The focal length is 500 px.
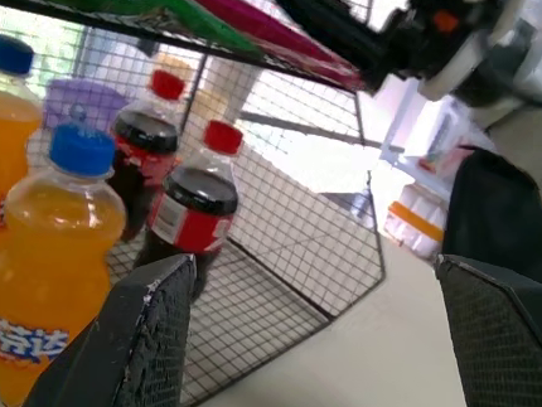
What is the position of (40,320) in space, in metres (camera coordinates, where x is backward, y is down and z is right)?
(-0.252, 0.061, -0.118)

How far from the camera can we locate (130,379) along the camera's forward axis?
63 millimetres

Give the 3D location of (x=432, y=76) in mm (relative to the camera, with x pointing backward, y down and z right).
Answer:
(-263, -66, 85)

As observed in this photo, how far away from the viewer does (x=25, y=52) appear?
30.9cm

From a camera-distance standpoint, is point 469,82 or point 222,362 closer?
point 469,82

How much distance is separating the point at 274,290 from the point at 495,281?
16.22 inches

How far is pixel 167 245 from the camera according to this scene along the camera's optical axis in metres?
0.352

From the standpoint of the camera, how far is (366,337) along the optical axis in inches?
18.59

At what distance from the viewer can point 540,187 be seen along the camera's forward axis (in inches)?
11.34

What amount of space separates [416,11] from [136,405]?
0.813 ft

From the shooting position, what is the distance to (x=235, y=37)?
0.779ft

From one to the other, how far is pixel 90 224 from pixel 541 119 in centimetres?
24.5

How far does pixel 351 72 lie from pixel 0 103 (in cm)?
21.7

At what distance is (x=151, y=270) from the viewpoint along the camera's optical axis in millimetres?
87

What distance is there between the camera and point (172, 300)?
8.6 centimetres

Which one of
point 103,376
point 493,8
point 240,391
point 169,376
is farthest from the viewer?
point 240,391

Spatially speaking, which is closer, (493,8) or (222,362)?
(493,8)

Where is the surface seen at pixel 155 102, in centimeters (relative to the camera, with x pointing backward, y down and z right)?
(-41.0, -8.2, -9.4)

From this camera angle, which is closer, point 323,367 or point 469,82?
point 469,82

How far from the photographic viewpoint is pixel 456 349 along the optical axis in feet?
0.310

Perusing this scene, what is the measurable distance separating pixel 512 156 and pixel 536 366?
25.6 centimetres

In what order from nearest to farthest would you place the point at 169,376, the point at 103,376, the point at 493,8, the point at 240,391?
1. the point at 103,376
2. the point at 169,376
3. the point at 493,8
4. the point at 240,391

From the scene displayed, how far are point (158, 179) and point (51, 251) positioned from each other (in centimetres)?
18.8
